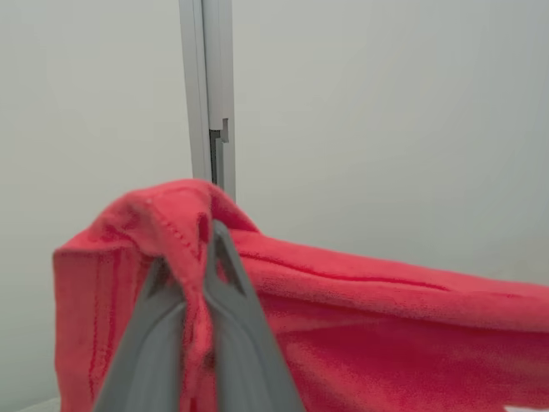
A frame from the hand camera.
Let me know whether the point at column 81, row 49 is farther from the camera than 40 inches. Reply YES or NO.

NO.

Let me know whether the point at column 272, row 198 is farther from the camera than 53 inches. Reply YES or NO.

NO.

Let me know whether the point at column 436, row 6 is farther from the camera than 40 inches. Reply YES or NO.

NO.

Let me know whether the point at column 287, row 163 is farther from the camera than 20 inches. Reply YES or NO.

YES.

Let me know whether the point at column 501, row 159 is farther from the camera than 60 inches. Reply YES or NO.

NO.

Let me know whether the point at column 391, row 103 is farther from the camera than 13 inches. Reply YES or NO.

YES.

